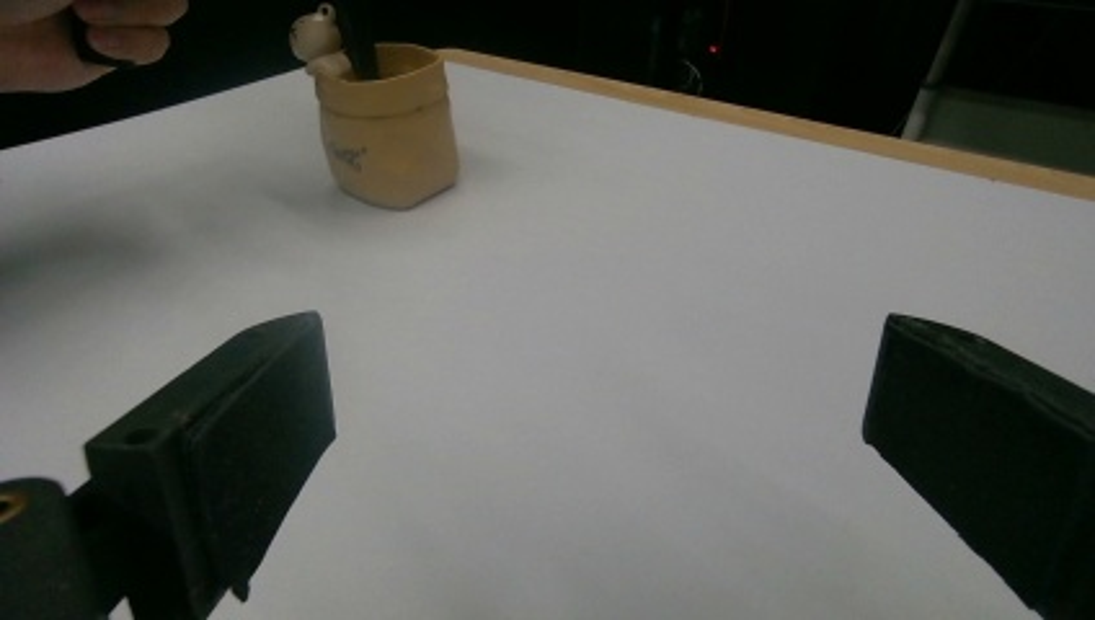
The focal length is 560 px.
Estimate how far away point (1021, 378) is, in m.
0.068
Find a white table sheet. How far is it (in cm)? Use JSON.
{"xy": [603, 321], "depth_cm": 25.3}
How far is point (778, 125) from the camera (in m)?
0.469
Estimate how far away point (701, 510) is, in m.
0.180
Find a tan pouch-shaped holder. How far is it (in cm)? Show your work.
Location: (386, 117)
Opposite edges: (322, 140), (449, 115)
Size in pixels = sqrt((449 - 322)**2 + (140 - 115)**2) = 129 px
Actual size ~ 7.6 cm
Distance from the camera = focal length * actual size / size in pixels = 560 * 7.6 / 129 = 33.0 cm
